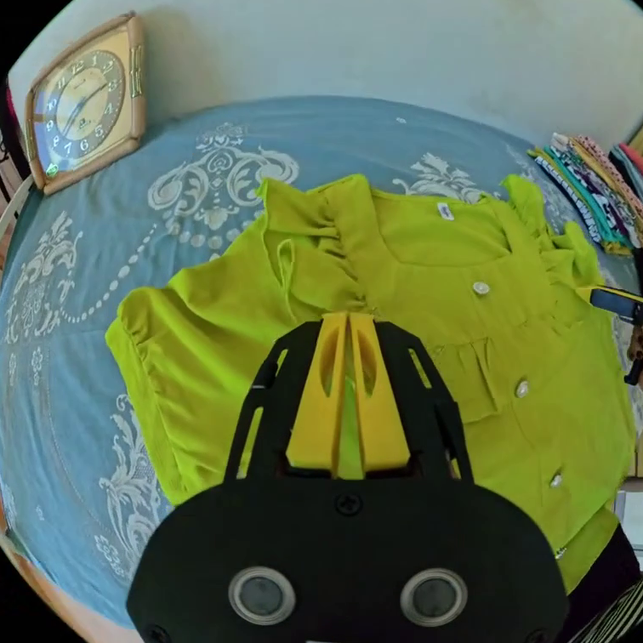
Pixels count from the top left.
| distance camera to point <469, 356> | 207 mm |
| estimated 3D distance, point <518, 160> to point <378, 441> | 763 mm |
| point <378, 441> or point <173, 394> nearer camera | point <378, 441> |
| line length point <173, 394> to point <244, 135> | 413 mm |
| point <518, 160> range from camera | 405 mm |
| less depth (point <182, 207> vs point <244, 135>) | point <182, 207> |
